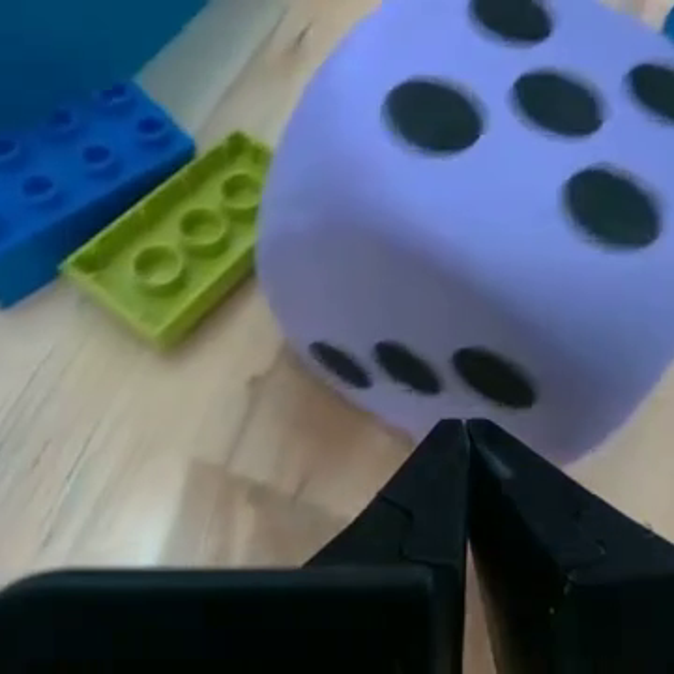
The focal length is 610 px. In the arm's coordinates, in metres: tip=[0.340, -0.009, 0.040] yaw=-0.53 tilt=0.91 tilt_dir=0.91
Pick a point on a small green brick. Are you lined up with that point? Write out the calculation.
Small green brick: at (163, 263)
Spot straight below the gripper: (427, 517)
Gap right in the image ≈ -0.072 m
Gap up in the image ≈ 0.060 m
Image right, in the arm's axes = (cos(yaw), sin(yaw)) = (cos(-0.53), sin(-0.53)) = (0.863, -0.506)
Image up, in the arm's axes = (-sin(yaw), cos(yaw)) = (0.506, 0.863)
Move = gap right × image right + gap up × image up = -0.072 × (0.863, -0.506) + 0.060 × (0.506, 0.863) = (-0.032, 0.088) m
New position = tip + move = (0.340, -0.009) + (-0.032, 0.088) = (0.308, 0.079) m
Length of the move = √((-0.032)² + 0.088²) = 0.094 m
Lined up (within 0.02 m)? 0.094 ≥ 0.02, so no
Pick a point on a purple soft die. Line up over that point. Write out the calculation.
Purple soft die: at (510, 197)
Spot straight below the gripper: (427, 517)
Gap right in the image ≈ -0.001 m
Gap up in the image ≈ 0.027 m
Image right, in the arm's axes = (cos(yaw), sin(yaw)) = (cos(-0.53), sin(-0.53)) = (0.863, -0.506)
Image up, in the arm's axes = (-sin(yaw), cos(yaw)) = (0.506, 0.863)
Move = gap right × image right + gap up × image up = -0.001 × (0.863, -0.506) + 0.027 × (0.506, 0.863) = (0.013, 0.024) m
New position = tip + move = (0.340, -0.009) + (0.013, 0.024) = (0.353, 0.015) m
Length of the move = √(0.013² + 0.024²) = 0.027 m
Lined up before moving (within 0.02 m)? 0.027 ≥ 0.02, so no
